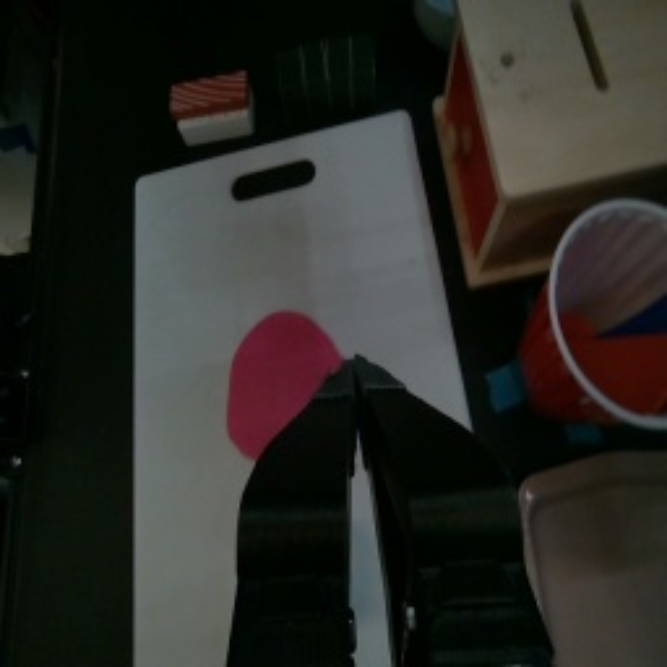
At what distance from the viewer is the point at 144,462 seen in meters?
0.334

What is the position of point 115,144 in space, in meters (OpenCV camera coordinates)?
(-0.224, -0.148, 0.421)

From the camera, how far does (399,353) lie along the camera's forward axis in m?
0.331

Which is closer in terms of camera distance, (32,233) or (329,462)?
(329,462)

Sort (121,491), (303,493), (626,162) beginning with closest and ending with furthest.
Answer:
1. (303,493)
2. (626,162)
3. (121,491)

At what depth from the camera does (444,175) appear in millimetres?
365

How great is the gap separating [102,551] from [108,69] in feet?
1.242

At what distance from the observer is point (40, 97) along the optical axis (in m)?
0.443

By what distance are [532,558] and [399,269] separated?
0.190 meters

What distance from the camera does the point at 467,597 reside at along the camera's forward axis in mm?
67

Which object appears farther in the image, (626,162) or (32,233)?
(32,233)

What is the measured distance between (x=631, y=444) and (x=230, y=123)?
0.395 metres

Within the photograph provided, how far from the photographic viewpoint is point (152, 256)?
382 mm

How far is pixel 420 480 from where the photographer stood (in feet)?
0.247

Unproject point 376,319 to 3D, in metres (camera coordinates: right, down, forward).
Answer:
(0.038, -0.009, 0.341)

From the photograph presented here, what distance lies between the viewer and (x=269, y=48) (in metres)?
0.428

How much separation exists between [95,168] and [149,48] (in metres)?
0.122

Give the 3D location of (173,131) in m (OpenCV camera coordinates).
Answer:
(-0.162, -0.156, 0.416)

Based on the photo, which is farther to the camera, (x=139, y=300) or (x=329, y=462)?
(x=139, y=300)

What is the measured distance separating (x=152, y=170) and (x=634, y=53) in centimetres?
39.9

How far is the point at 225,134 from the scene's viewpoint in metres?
0.402

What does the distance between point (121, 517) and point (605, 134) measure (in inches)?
15.65

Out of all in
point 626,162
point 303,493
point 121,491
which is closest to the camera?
point 303,493
